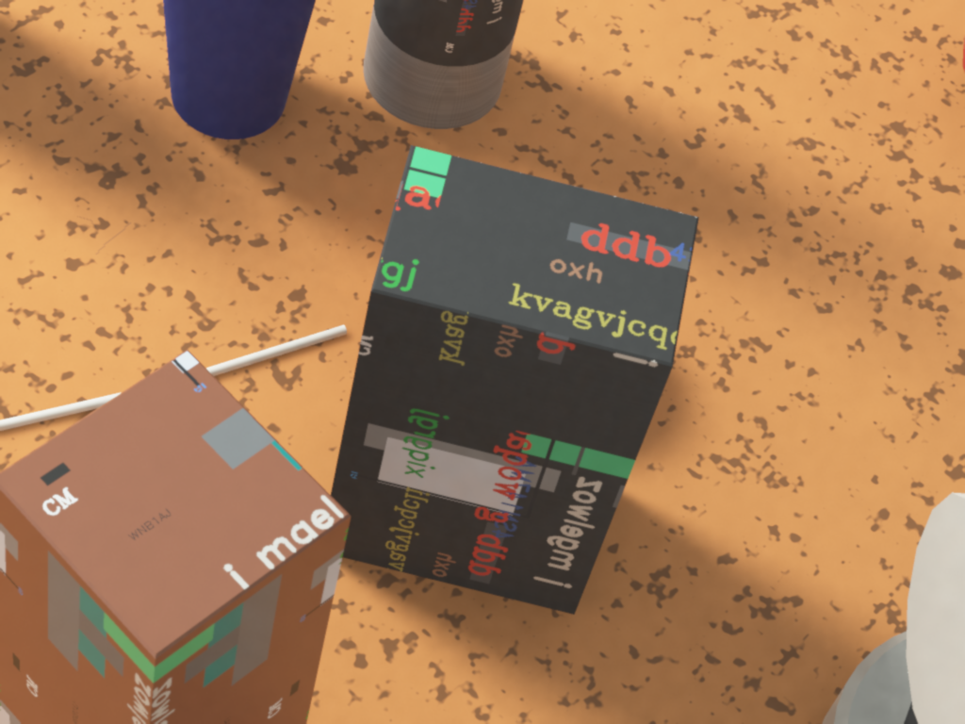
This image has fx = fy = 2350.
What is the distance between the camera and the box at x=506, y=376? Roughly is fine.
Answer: Maybe 75cm.
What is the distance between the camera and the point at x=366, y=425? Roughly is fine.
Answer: Maybe 79cm.
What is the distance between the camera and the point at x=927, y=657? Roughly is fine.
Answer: Maybe 76cm.
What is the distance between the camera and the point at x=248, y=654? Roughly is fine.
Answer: Maybe 67cm.
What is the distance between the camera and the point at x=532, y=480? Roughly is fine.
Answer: Maybe 80cm.
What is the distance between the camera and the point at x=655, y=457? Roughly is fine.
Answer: Maybe 91cm.
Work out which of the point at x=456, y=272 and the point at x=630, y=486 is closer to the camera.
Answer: Should be the point at x=456, y=272.
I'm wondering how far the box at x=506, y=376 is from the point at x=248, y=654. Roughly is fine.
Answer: Looks like 14cm.
